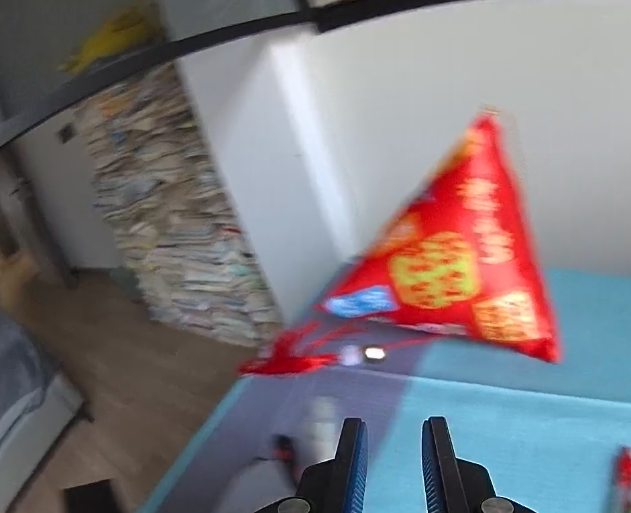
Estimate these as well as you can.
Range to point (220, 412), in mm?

~386 mm

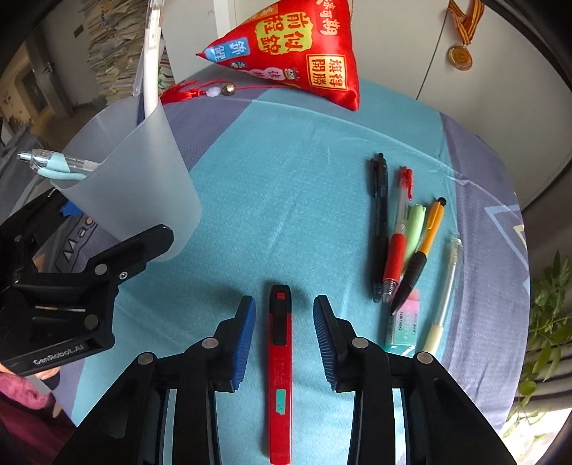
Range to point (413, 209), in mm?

~156 mm

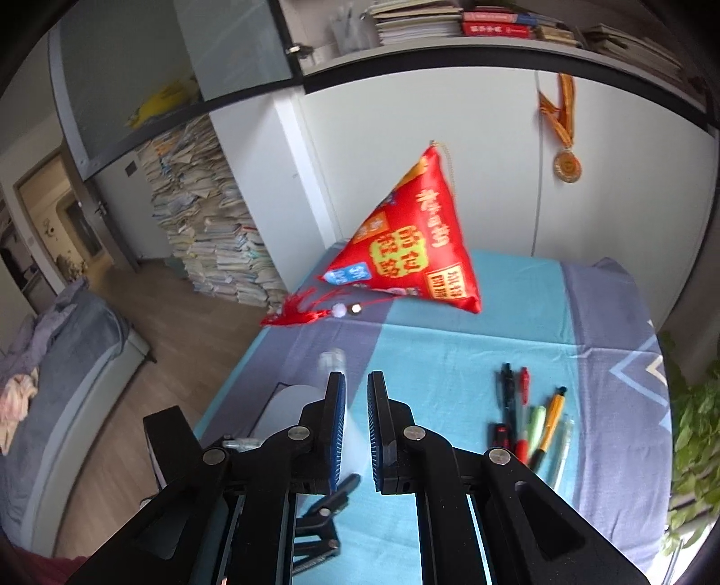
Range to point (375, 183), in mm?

~617 mm

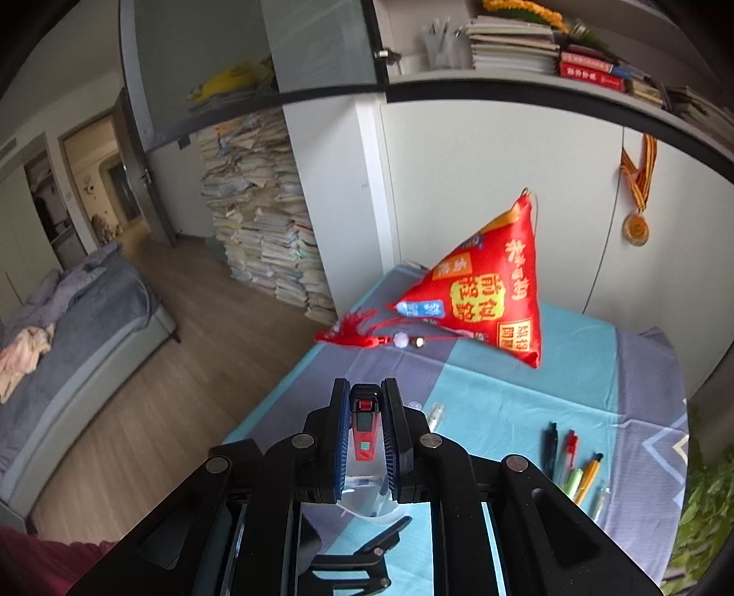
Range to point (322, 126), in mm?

~559 mm

